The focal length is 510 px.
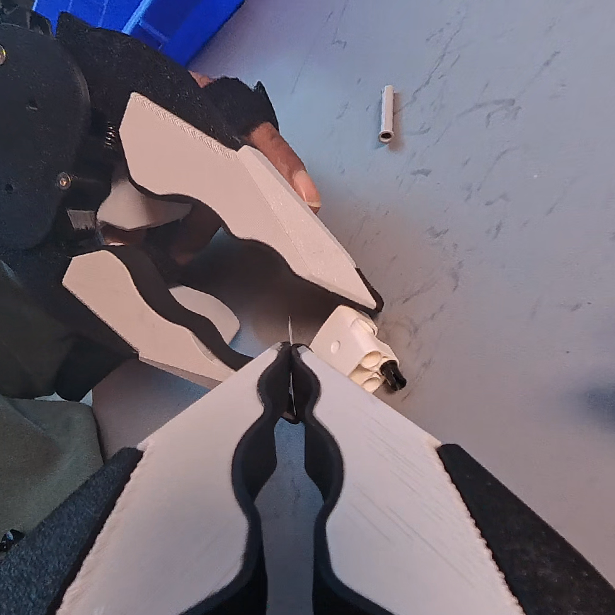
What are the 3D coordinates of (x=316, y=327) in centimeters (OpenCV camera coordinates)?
(0.3, 1.0, 19.8)

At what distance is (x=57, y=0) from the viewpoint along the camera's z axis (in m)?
0.506

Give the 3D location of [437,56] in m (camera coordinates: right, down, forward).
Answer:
(0.046, -0.087, 0.207)

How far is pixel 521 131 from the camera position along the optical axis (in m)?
0.162

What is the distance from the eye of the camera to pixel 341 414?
0.338ft

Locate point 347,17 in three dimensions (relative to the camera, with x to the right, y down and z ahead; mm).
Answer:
(18, -132, 271)

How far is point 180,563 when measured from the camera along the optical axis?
67 millimetres

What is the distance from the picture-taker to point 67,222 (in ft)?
0.618

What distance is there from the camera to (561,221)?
0.460ft

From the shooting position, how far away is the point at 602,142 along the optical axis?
141 millimetres

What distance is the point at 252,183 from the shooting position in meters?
0.166

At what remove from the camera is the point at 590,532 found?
10.2 cm
